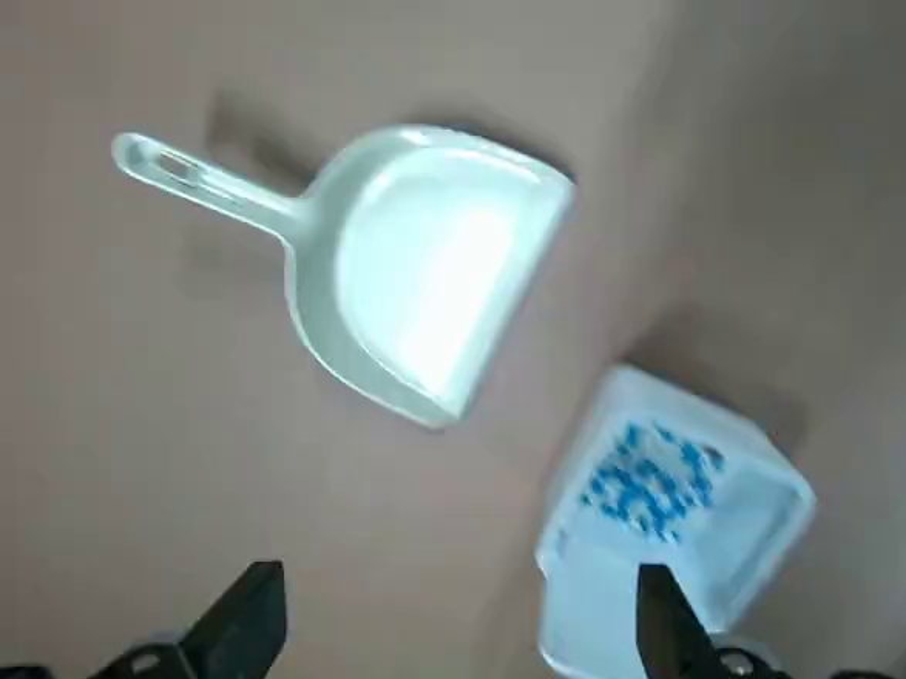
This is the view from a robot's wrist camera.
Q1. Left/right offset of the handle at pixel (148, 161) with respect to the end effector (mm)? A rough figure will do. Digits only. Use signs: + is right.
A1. -253

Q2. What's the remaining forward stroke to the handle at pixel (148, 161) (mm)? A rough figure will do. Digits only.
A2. 300

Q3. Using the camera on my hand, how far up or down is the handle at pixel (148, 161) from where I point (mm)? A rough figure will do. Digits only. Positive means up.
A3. 174

